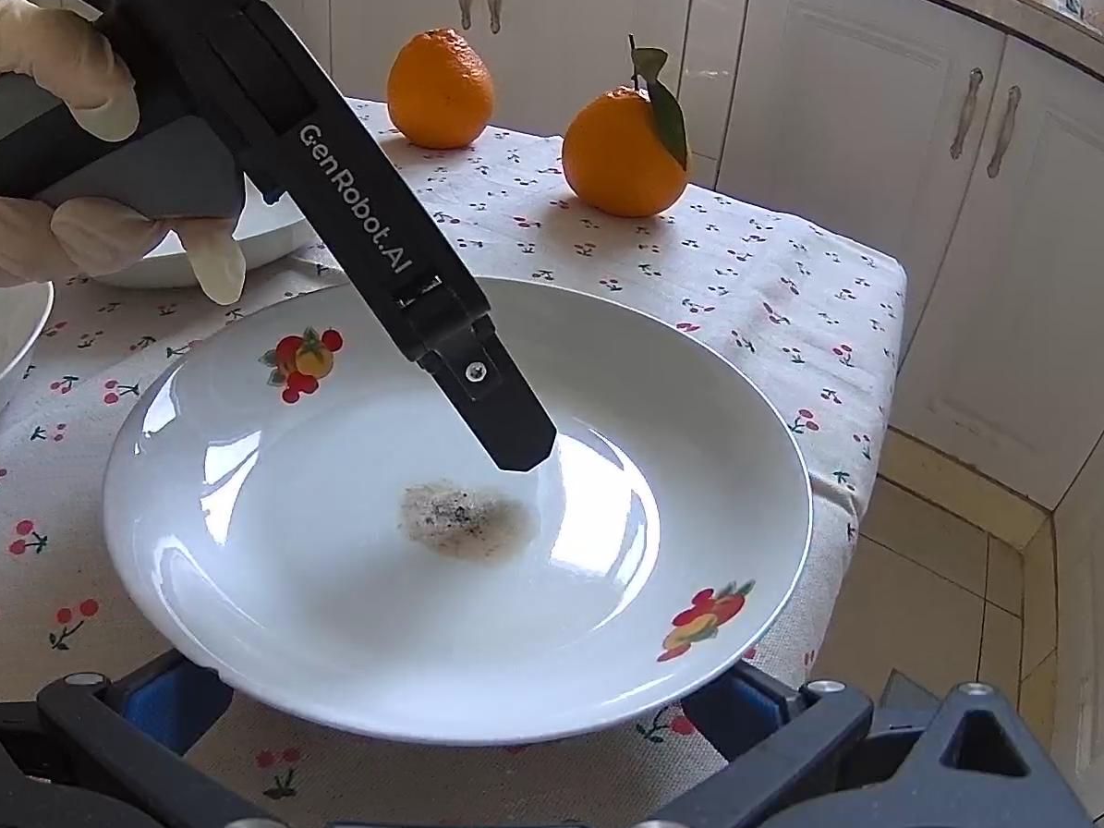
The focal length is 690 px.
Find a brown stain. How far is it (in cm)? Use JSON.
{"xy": [454, 522], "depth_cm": 17.0}
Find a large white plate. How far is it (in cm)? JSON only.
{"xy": [280, 238], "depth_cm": 29.6}
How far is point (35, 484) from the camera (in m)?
0.206
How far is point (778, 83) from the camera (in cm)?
81.1
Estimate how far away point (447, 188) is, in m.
0.410
